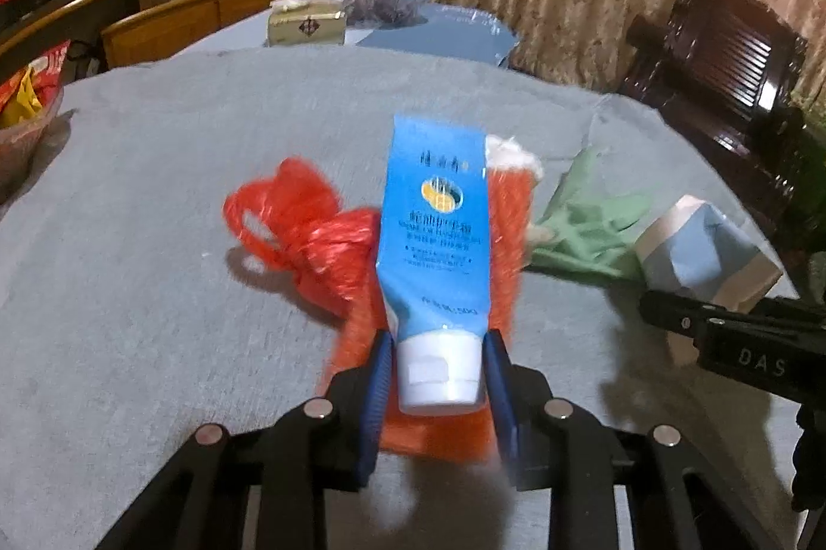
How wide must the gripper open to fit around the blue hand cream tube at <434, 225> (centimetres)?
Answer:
about 4.0 cm
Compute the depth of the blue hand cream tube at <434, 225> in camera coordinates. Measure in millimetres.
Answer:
about 133 mm
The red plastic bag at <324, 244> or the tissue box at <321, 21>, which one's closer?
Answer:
the red plastic bag
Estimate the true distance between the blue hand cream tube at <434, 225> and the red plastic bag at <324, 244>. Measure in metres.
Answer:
about 0.045 m
